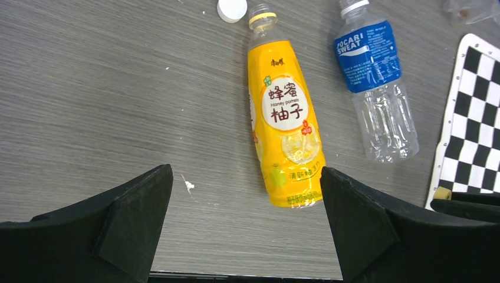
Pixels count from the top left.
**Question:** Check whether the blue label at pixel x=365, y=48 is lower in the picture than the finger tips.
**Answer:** No

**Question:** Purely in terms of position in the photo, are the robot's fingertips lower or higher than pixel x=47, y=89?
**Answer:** Lower

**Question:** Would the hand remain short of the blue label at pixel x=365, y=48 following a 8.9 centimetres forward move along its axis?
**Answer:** Yes

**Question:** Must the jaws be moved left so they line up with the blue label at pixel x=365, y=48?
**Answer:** No

